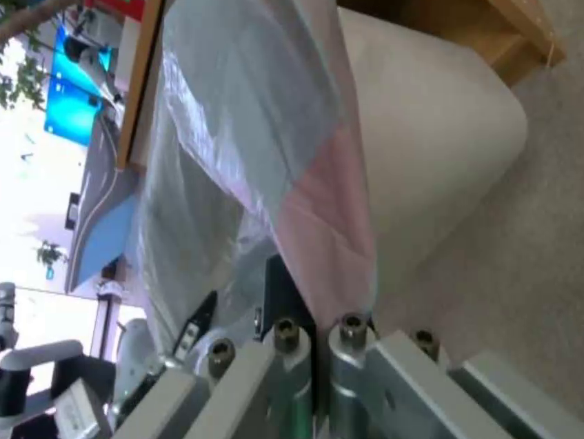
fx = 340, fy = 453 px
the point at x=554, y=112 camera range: 16.1 inches.
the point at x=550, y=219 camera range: 15.5 inches.
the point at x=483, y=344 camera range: 17.1 inches.
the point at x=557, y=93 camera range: 16.0 inches.
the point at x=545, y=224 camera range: 15.6 inches.
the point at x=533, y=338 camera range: 15.3 inches.
